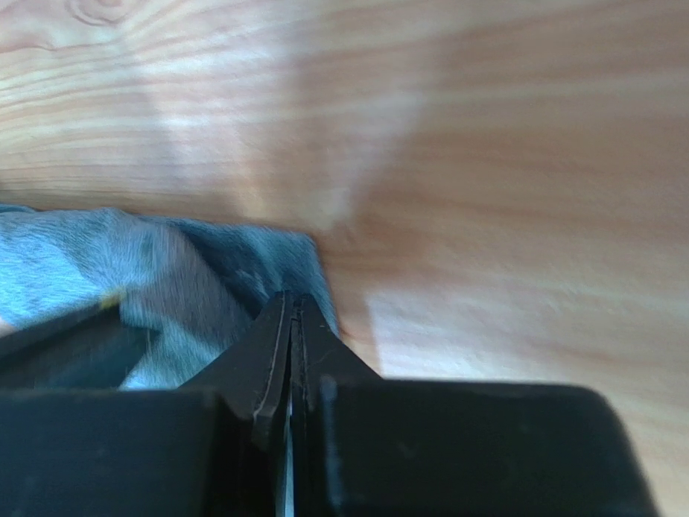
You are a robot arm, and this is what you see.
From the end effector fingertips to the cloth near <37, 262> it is 0.12 m.
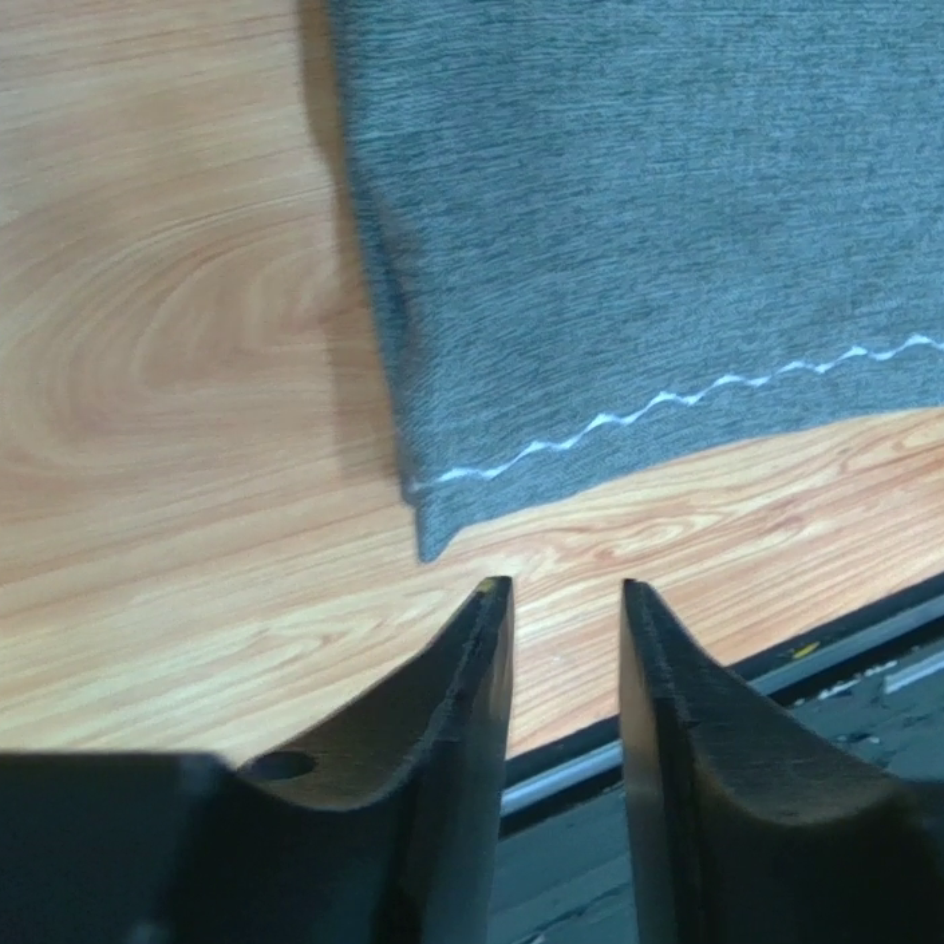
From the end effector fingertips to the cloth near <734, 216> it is 0.13 m.
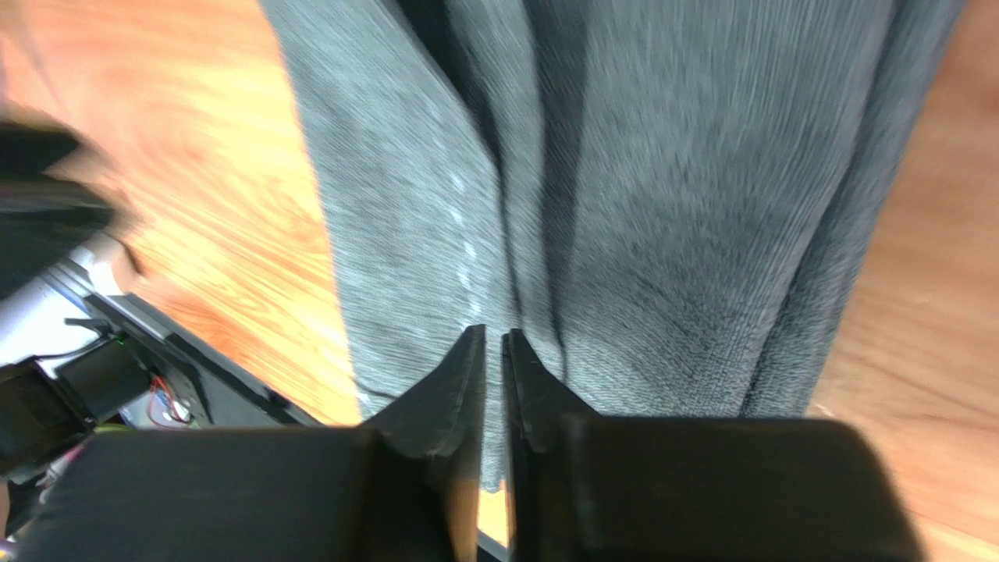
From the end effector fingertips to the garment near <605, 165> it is 0.06 m.
